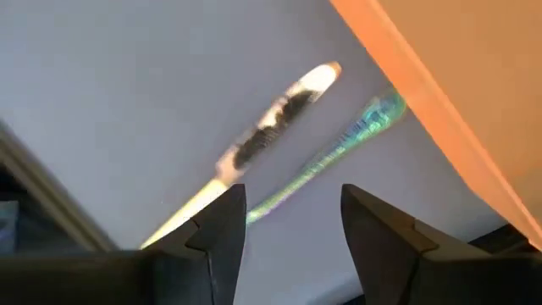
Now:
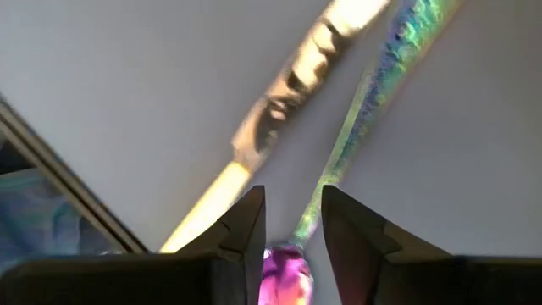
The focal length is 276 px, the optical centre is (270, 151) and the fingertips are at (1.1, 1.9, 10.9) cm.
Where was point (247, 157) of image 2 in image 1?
[226, 176]
